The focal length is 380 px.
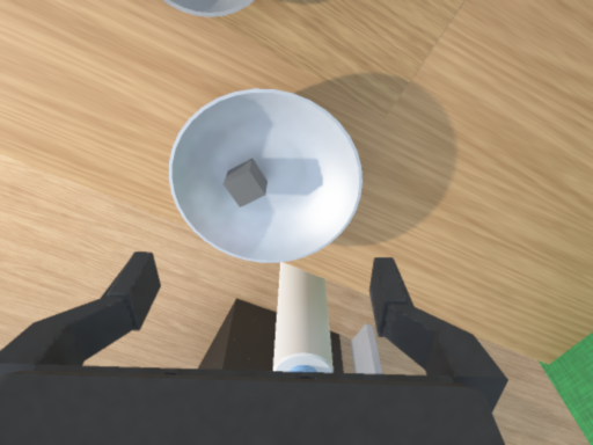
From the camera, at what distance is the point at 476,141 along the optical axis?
392mm

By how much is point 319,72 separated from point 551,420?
8.568ft

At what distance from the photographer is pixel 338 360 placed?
163.4 cm

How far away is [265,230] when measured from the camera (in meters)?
0.435

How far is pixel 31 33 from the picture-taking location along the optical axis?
0.340m

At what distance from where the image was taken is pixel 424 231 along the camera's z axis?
45.3 cm

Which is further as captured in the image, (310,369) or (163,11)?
(310,369)

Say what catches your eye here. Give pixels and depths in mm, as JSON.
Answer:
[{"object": "bowl", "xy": [291, 168], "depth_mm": 406}, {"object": "cube", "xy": [246, 183], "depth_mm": 380}]

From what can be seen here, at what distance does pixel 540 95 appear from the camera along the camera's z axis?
1.202 feet

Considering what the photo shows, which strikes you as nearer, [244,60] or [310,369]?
[244,60]

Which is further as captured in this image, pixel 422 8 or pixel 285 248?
pixel 285 248

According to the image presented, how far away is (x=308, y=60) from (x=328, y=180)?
0.391ft

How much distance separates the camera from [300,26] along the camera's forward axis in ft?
1.099

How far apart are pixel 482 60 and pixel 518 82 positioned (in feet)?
0.143

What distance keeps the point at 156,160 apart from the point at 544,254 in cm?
47.3

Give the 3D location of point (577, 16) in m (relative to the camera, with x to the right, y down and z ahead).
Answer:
(0.244, -0.179, 0.330)

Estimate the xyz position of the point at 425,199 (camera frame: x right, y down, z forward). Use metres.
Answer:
(0.146, -0.026, 0.430)

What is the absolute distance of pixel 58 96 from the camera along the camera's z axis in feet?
1.215
